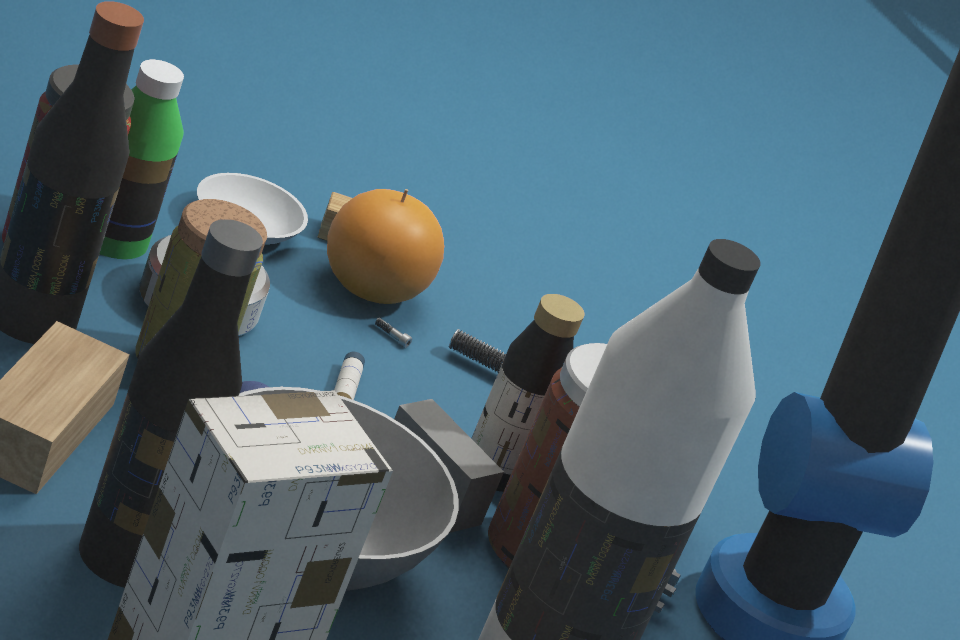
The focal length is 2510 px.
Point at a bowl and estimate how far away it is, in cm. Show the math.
Position in the image: (260, 201)
Edges: (213, 175), (298, 232)
Apparent span = √((298 - 213)² + (232 - 175)²) = 102 px
Real span ≈ 7.8 cm
Distance = focal length × real span / apparent span = 2510 × 7.8 / 102 = 191.9 cm
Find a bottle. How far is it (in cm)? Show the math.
Position in the image: (636, 463)
Edges: (572, 425), (712, 487)
Apparent span = √((712 - 572)² + (487 - 425)²) = 153 px
Real span ≈ 8.6 cm
Distance = focal length × real span / apparent span = 2510 × 8.6 / 153 = 141.1 cm
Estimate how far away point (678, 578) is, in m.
1.602
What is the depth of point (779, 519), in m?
1.588
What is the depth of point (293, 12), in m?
2.160
